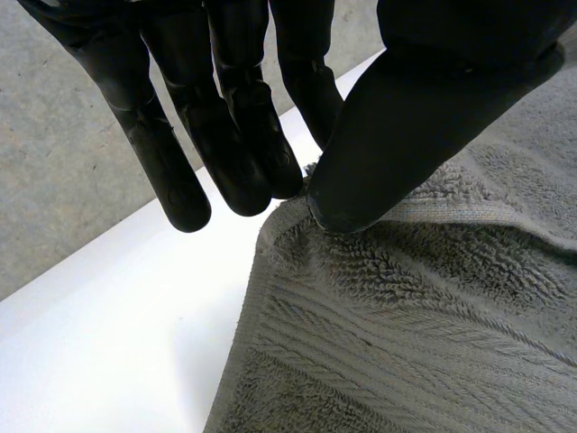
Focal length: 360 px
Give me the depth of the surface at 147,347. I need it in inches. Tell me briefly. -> The camera is 11.7 in from the surface at 147,347.
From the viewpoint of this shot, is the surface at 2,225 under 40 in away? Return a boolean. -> true
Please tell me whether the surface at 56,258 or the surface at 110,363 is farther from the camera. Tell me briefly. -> The surface at 56,258.
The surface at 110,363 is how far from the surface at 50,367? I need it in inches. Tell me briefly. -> The distance is about 3.3 in.
